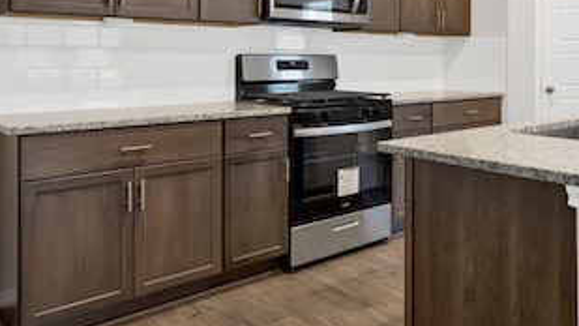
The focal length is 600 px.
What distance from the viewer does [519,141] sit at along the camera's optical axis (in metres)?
1.72

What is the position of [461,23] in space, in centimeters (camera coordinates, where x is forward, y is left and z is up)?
(448, -136, 109)

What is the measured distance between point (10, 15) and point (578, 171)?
8.26 feet

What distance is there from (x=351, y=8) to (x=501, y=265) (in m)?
2.46

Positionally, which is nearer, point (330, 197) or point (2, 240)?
point (2, 240)

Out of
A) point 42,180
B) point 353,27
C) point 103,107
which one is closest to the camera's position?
point 42,180

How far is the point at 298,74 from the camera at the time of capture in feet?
12.5

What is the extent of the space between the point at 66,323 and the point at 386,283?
57.0 inches

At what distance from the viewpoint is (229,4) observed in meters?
3.21

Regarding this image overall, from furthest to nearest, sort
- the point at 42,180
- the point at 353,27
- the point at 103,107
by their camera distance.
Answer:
the point at 353,27 → the point at 103,107 → the point at 42,180

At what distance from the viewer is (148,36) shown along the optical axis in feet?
10.7

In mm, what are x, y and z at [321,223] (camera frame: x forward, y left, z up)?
(3364, -189, -330)

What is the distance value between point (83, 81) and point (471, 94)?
8.49 ft

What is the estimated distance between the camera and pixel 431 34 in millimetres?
4344

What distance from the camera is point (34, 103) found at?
2.99m

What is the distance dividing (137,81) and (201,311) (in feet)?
4.07

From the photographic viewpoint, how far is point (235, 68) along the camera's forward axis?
359 centimetres

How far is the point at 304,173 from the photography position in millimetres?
3259

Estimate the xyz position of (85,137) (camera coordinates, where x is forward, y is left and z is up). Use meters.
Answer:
(2.56, 0.81, 0.11)

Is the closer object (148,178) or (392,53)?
(148,178)

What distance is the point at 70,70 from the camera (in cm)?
307

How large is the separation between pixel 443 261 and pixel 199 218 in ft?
4.71

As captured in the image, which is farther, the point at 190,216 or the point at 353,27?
the point at 353,27
